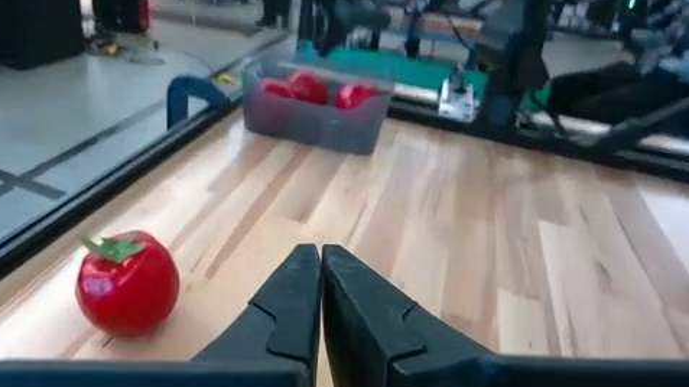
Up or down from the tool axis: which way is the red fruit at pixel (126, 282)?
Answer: Shift down.
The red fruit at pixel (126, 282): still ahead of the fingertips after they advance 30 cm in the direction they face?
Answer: no
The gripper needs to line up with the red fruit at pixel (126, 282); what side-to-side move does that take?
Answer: 106 mm to the left, roughly.
